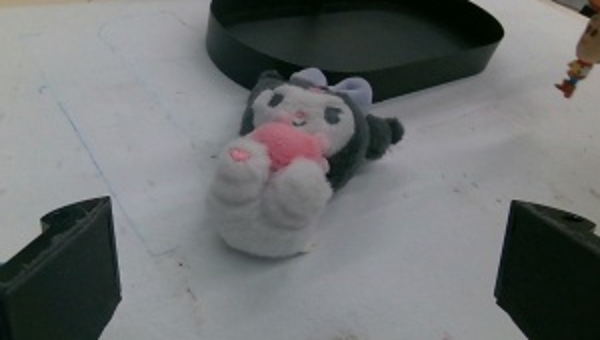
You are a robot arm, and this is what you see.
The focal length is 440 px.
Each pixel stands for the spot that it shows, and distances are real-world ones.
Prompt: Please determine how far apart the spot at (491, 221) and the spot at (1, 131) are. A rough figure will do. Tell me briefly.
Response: Approximately 28 cm.

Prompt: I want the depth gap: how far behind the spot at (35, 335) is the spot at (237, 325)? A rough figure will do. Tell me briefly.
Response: Around 11 cm deeper.

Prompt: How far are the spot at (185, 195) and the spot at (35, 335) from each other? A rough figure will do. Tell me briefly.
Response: Looks like 16 cm.

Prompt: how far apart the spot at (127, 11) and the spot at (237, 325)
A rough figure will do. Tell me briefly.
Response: My estimate is 29 cm.

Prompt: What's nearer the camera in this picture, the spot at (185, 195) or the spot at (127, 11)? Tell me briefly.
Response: It looks like the spot at (185, 195) is nearer.

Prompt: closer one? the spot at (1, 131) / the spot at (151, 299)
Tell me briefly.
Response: The nearer one is the spot at (151, 299).

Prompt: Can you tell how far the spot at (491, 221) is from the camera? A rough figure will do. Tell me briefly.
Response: Maybe 26 cm.

